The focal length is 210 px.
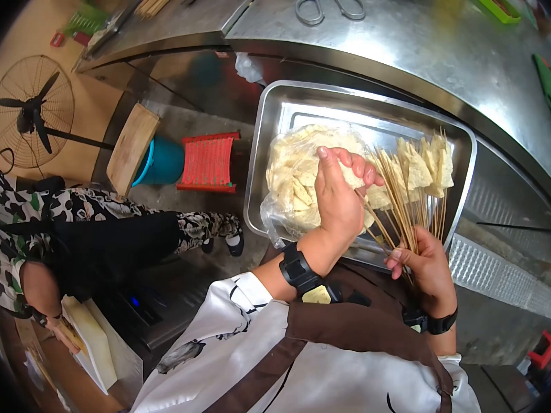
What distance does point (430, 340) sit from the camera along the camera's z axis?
0.762 ft

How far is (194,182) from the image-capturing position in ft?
2.848

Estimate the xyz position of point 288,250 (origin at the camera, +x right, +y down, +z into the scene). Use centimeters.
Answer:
(1.7, 5.8, 27.5)

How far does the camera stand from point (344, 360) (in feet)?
0.521

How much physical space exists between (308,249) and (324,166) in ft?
0.341

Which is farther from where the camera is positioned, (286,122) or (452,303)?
(286,122)

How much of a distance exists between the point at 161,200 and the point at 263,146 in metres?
1.210

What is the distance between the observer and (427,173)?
0.254 metres

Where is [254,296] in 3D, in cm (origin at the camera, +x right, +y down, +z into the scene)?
(-2.8, 12.0, 26.4)

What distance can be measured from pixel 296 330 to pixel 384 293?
19.3 cm

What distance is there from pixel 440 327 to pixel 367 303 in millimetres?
159

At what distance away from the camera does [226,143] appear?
2.684 feet

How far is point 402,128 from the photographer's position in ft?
0.998

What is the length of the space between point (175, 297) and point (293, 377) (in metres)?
0.717

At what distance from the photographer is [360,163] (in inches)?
9.47

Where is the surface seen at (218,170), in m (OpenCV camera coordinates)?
(-0.232, -0.145, 0.831)

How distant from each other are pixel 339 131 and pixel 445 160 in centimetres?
18.8

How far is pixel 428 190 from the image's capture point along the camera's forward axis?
0.273 meters

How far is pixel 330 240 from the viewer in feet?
0.807
